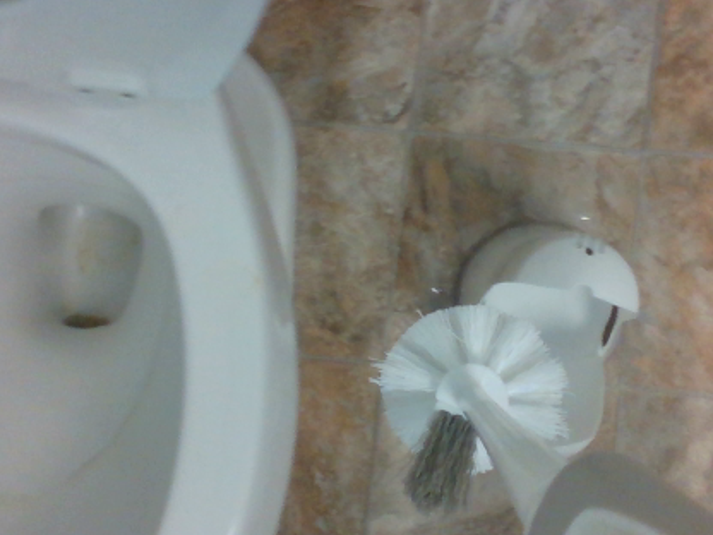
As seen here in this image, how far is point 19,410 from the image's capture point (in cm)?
70.2

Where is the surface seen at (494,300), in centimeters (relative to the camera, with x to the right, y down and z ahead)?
(10.1, 2.5, 76.5)

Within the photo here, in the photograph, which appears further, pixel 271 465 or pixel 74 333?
pixel 74 333

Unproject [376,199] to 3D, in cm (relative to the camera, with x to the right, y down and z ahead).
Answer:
(1.7, -5.7, 87.5)

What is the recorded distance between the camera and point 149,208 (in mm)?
523

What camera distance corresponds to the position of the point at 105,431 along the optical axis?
0.690 metres

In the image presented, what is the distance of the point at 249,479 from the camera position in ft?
1.620

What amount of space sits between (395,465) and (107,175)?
1.240 ft

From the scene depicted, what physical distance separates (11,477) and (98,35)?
34.4 cm

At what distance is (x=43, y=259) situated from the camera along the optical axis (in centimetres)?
76.5

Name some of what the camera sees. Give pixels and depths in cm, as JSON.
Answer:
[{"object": "small white brush holder", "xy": [564, 318], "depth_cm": 75.8}]

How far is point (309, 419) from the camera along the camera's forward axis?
2.827 feet

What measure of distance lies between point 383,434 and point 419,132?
0.834 ft

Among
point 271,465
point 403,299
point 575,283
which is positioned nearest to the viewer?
point 271,465

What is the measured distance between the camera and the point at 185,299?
0.510 m

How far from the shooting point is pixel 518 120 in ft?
2.867

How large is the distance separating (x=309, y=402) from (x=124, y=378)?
0.661 ft
